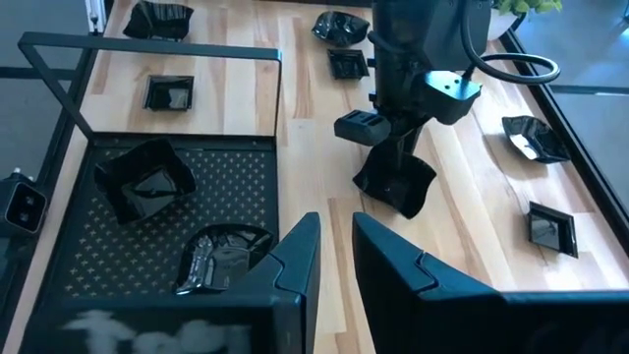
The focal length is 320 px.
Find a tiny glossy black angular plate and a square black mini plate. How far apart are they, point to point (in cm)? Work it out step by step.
Tiny glossy black angular plate: pixel (551, 224), depth ≈ 43.4 cm
Square black mini plate: pixel (348, 64), depth ≈ 52.6 cm
Offset across the image ≈ 36.8 cm
Depth offset = 52.6 - 43.4 = 9.2 cm
Straight-line distance = sqrt(offset across the image^2 + depth offset^2) = sqrt(36.8^2 + 9.2^2) = 37.9 cm
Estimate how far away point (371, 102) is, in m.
0.50
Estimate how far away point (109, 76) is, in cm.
45.6
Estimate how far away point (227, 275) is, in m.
0.33
